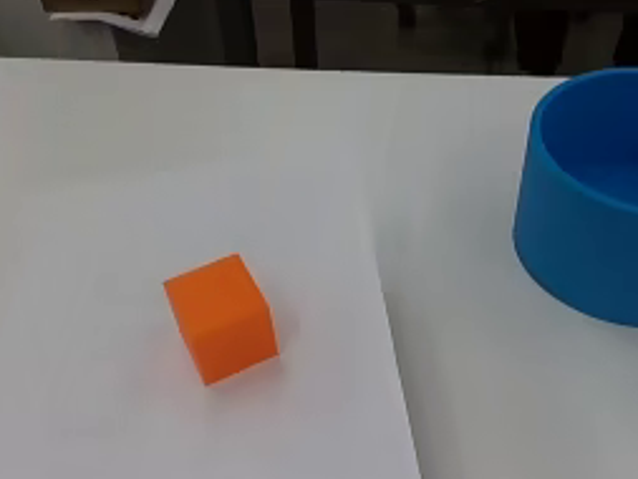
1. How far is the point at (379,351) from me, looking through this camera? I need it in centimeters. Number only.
42.9
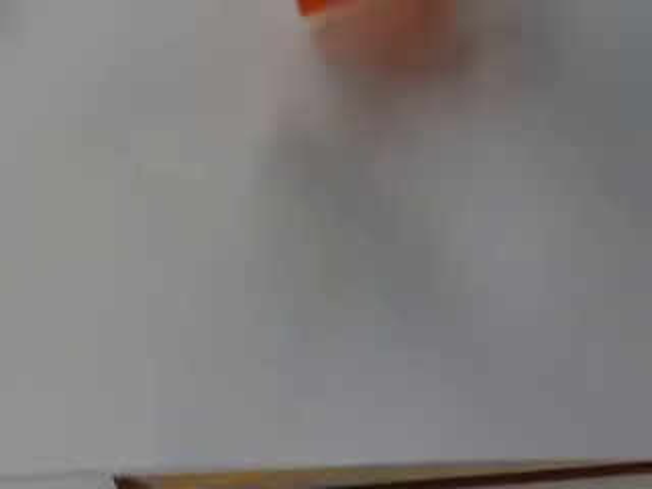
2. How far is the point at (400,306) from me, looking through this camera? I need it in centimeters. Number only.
23.7
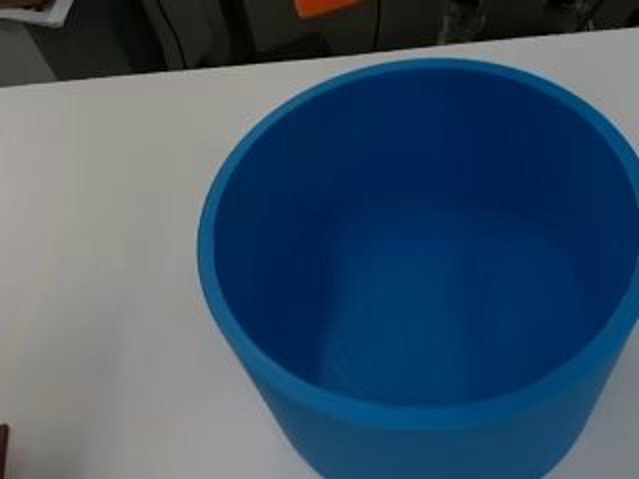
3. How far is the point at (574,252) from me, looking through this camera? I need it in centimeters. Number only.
27.7
